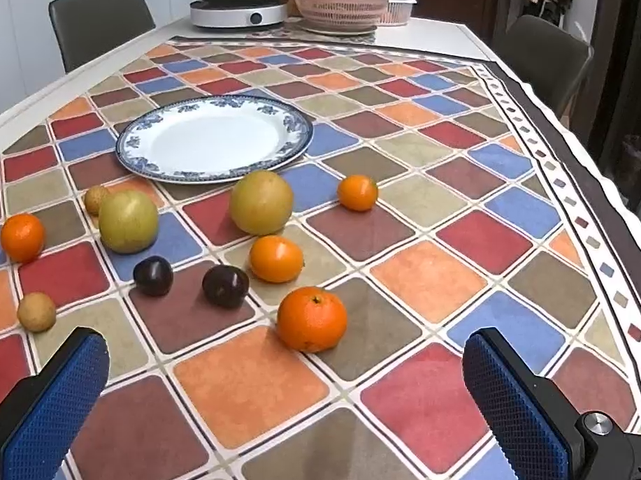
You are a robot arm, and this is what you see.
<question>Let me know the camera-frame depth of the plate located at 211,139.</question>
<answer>The plate located at 211,139 appears at a camera distance of 48.0cm.</answer>
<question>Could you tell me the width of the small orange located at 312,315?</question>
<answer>The estimated width of the small orange located at 312,315 is 4.0cm.</answer>
